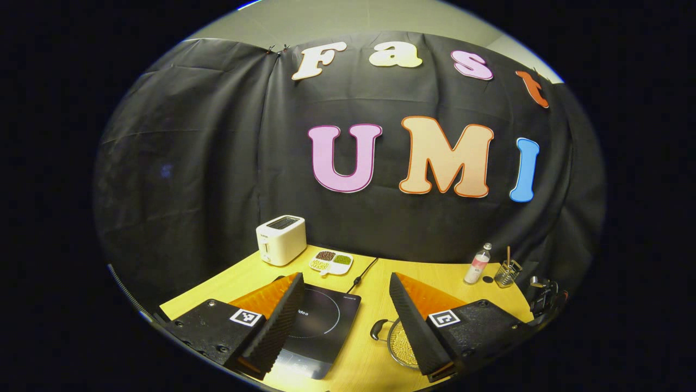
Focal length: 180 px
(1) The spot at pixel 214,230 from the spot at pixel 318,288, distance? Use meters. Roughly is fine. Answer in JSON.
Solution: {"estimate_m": 0.59}
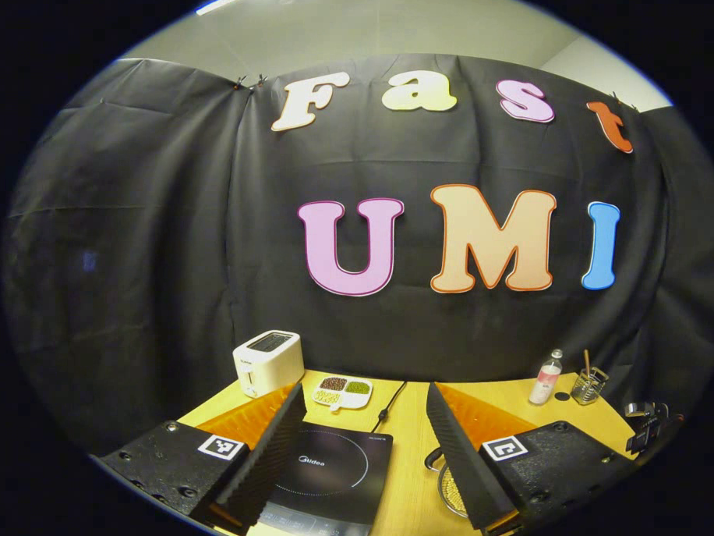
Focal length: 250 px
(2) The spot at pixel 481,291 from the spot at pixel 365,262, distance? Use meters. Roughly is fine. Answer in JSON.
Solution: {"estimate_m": 0.33}
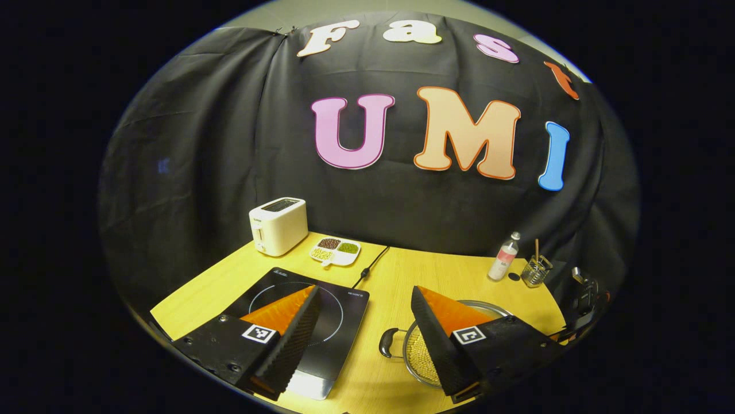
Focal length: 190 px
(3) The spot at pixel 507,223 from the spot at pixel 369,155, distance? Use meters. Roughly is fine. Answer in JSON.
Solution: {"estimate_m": 0.58}
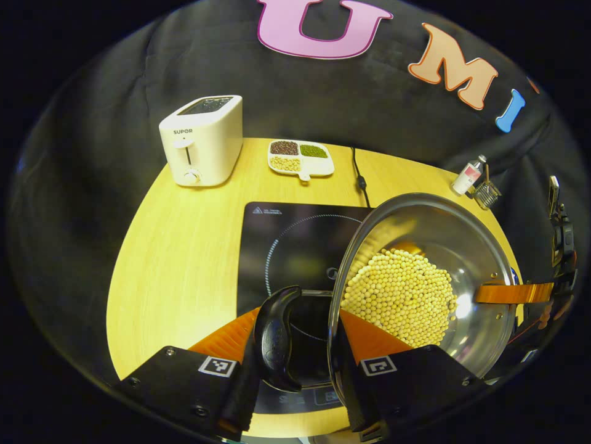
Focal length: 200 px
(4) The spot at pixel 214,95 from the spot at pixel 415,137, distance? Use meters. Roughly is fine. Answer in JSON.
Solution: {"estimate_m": 0.61}
